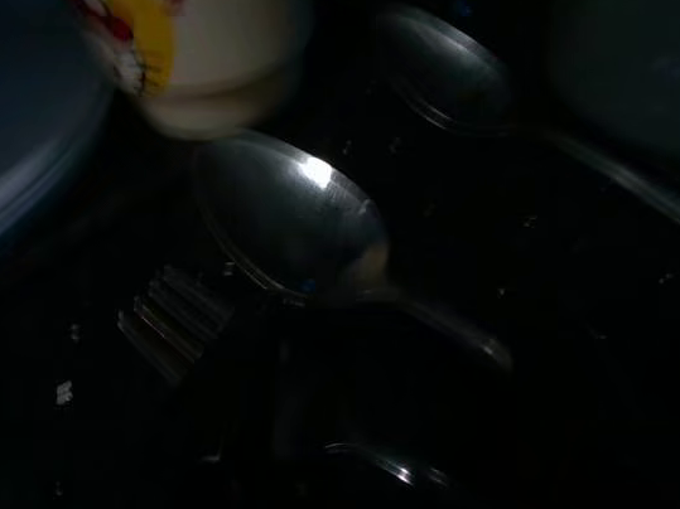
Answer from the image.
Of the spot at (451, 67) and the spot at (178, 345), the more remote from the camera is the spot at (451, 67).
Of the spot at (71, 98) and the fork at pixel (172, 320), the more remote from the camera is the spot at (71, 98).
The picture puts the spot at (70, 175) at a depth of 153 mm.
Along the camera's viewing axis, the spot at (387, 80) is 172 mm out.
